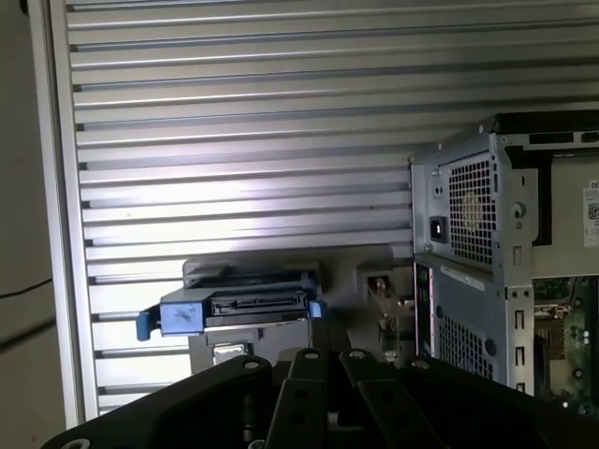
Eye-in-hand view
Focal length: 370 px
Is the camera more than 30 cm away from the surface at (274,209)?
yes
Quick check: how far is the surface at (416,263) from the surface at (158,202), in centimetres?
27.0 cm or so.
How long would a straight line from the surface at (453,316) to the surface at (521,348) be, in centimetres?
My estimate is 7.3 cm.
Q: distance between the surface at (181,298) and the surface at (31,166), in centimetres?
The distance is about 117.2 cm.
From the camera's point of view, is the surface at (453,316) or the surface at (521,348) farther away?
The more distant is the surface at (453,316).
